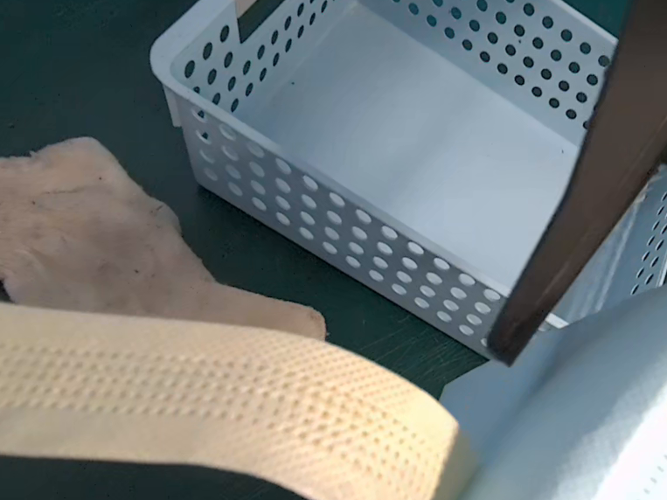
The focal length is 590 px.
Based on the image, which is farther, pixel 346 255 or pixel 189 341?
pixel 346 255

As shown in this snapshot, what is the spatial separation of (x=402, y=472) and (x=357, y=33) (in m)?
0.39

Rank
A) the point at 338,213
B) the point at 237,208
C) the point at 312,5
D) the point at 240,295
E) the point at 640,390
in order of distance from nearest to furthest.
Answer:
the point at 640,390 → the point at 338,213 → the point at 240,295 → the point at 237,208 → the point at 312,5

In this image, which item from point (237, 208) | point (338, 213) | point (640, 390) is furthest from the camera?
point (237, 208)

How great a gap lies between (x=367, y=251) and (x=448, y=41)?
19.3 cm

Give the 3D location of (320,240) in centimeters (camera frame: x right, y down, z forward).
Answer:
(-0.5, -0.3, 34.1)

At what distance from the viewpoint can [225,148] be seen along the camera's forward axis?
1.059ft

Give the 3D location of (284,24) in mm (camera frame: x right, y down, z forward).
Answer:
(-24, -123, 385)

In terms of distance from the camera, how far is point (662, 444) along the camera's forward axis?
77 millimetres

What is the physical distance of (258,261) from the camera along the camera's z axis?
1.166 feet

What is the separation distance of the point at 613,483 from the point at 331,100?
0.36 m

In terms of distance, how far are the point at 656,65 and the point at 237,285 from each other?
27.4 cm

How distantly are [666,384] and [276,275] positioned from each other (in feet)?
0.93

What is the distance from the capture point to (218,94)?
35.3 centimetres

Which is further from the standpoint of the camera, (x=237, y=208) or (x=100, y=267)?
(x=237, y=208)

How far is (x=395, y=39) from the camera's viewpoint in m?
0.45

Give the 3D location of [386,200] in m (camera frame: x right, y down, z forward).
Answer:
(0.035, -0.027, 0.381)

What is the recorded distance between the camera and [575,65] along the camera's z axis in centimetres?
40.0

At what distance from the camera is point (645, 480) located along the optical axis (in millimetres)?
76

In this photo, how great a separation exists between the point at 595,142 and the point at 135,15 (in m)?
0.37

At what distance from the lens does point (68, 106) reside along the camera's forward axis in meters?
0.39

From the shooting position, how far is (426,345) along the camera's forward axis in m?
0.34
